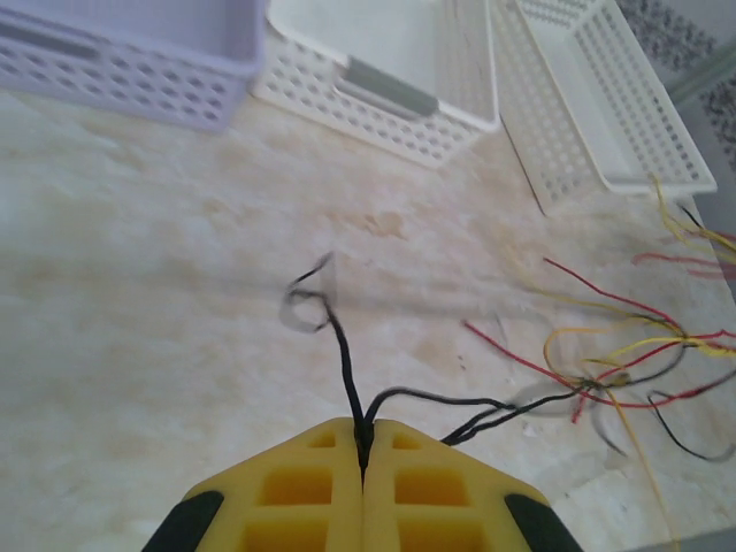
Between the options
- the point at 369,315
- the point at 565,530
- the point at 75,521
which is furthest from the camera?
the point at 369,315

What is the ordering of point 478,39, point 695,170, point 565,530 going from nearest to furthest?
point 565,530 → point 478,39 → point 695,170

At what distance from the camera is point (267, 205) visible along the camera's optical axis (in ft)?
1.147

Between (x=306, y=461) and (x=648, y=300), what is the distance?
1.948 ft

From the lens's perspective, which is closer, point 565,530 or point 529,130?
point 565,530

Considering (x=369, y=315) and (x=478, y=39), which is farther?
(x=478, y=39)

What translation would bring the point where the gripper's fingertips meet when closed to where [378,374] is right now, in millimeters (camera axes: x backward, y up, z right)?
(-245, -36, 13)

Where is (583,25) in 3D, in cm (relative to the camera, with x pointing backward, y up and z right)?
(-67.7, 38.4, 33.8)

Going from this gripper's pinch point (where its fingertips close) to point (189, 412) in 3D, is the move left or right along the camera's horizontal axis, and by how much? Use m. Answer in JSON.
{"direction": "left", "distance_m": 0.104}

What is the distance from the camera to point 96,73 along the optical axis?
0.279 m

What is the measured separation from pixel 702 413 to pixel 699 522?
0.125 metres

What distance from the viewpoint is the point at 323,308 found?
339 mm

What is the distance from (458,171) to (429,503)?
433 mm

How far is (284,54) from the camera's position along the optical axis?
0.328 m

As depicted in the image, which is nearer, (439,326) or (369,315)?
(369,315)

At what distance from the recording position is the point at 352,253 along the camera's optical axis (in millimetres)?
370

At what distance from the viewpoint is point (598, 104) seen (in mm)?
666

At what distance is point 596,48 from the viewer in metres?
0.666

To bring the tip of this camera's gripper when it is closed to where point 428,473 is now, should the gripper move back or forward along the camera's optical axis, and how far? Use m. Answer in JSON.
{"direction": "back", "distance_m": 0.022}

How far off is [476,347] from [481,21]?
32.7cm

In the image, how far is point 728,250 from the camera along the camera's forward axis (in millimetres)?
732

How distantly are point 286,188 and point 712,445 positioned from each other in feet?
1.758

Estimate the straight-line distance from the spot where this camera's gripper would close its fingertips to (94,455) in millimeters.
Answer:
215

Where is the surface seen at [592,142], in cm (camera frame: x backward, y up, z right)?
(-62.3, 19.1, 32.3)

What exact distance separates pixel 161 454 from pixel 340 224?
0.694ft

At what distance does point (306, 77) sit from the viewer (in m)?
0.348

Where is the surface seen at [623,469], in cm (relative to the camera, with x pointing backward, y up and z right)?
(-42.0, -17.8, 24.7)
